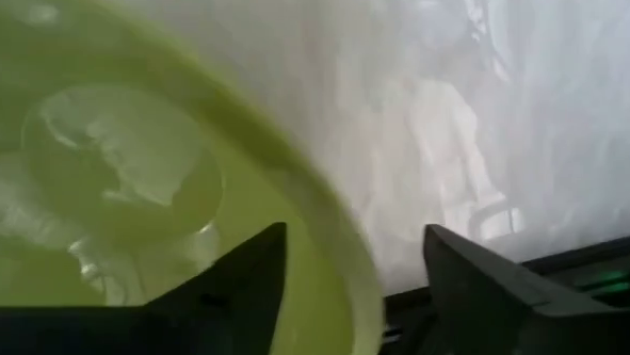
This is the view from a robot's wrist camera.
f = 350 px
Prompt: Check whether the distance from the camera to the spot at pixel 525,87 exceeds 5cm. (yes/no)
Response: Yes.

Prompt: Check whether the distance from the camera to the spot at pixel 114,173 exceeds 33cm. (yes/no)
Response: No.

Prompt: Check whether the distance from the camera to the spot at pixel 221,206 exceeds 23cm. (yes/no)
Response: No.

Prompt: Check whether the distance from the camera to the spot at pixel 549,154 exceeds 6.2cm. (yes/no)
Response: Yes.

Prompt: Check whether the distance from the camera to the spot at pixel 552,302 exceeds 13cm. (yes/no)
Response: No.

